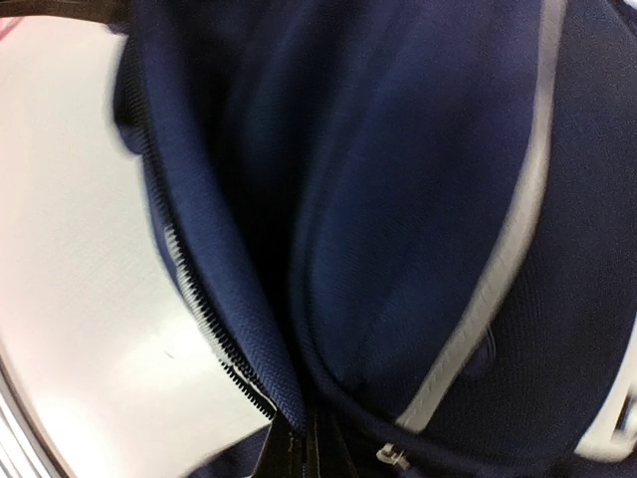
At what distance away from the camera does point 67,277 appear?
181mm

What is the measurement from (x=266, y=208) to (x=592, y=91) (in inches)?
6.48

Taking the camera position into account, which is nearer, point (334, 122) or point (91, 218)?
point (334, 122)

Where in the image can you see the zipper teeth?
[210,330]

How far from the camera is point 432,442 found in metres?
0.13

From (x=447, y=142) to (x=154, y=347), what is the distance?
0.18 metres

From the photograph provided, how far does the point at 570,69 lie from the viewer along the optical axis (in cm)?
11.6

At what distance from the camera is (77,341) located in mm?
179

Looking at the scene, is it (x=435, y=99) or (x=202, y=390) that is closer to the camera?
(x=435, y=99)

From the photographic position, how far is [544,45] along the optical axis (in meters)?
0.12

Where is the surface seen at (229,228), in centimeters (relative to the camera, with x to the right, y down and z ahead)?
(-2.6, -0.4, 10.7)

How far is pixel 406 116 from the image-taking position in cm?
12.7

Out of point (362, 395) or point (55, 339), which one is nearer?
point (362, 395)

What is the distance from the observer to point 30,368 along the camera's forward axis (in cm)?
17.8

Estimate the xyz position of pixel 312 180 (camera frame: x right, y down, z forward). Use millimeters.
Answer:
(0, -23, 133)

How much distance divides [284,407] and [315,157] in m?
0.09

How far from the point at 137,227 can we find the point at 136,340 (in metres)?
0.07

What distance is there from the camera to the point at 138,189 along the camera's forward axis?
0.18 m
